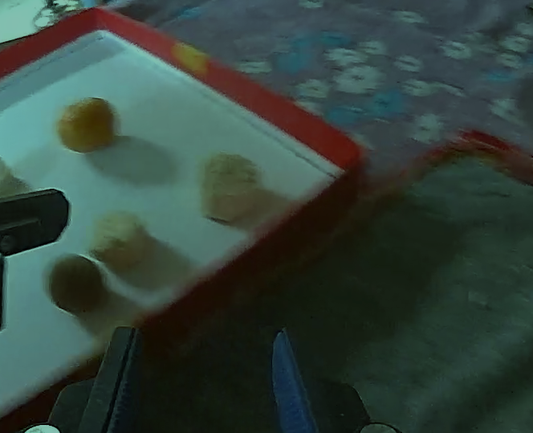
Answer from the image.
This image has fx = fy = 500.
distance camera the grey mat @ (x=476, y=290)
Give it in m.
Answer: Close to 0.198m.
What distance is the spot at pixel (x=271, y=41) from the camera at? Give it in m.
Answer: 0.341m.
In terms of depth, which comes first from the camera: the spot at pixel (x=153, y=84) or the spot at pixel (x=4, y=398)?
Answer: The spot at pixel (x=4, y=398) is in front.
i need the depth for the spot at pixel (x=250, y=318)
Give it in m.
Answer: Roughly 0.194m from the viewpoint.
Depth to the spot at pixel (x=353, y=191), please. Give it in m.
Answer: I'd say 0.219m.
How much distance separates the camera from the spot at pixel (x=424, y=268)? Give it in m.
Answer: The camera is 0.207m from the spot at pixel (x=424, y=268).
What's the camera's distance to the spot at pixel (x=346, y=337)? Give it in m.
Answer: Depth: 0.188m.
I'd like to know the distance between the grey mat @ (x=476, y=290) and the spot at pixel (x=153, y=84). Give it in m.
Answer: The distance is about 0.225m.
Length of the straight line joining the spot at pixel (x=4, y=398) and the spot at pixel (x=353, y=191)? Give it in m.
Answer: Close to 0.172m.
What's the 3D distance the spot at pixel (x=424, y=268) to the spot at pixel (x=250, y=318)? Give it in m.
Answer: Estimated: 0.078m.
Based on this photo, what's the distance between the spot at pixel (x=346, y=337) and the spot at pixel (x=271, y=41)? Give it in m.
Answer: The distance is about 0.232m.
